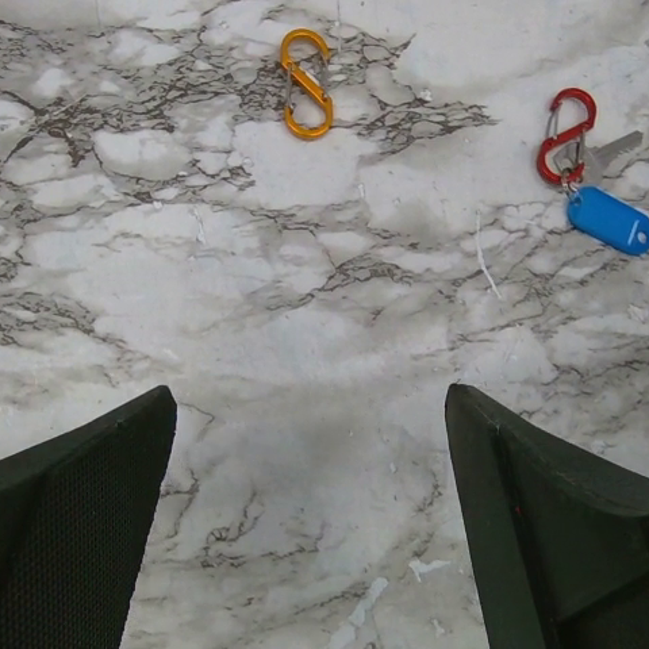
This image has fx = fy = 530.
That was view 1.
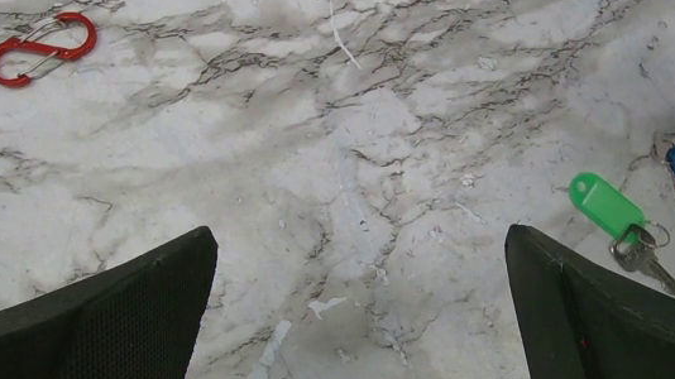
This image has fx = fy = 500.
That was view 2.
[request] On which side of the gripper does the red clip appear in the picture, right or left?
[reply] left
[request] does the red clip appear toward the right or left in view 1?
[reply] right
